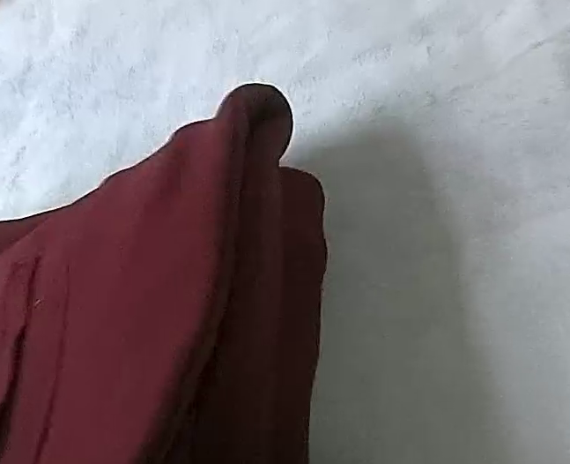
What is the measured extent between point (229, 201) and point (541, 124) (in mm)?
139

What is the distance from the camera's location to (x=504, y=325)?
177mm

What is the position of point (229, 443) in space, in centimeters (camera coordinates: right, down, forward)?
(-1.4, 5.7, 14.1)

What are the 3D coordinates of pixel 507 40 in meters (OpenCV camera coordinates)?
(0.113, -0.100, 0.246)

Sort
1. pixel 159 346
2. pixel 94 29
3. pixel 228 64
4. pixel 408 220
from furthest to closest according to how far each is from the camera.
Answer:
pixel 94 29, pixel 228 64, pixel 408 220, pixel 159 346

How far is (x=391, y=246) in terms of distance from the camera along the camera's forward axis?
213mm

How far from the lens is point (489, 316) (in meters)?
0.181

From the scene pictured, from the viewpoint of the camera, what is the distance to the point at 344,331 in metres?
0.200

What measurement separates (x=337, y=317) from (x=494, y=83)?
0.134 m

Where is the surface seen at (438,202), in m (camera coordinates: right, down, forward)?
(0.062, -0.014, 0.215)

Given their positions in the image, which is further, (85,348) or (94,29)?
(94,29)

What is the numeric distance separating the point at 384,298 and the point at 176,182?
0.087 metres

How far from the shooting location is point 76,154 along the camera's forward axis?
14.90 inches

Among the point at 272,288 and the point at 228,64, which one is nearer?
the point at 272,288

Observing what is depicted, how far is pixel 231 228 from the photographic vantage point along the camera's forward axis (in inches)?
6.63

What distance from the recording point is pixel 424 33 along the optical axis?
27.7cm

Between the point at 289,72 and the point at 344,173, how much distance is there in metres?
0.100

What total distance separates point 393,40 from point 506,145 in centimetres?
10.2

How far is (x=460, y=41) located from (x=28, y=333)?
0.249 meters

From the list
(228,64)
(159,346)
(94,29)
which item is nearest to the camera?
(159,346)

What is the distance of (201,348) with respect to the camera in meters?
0.145

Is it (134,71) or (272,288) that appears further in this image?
(134,71)

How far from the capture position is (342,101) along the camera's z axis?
277mm
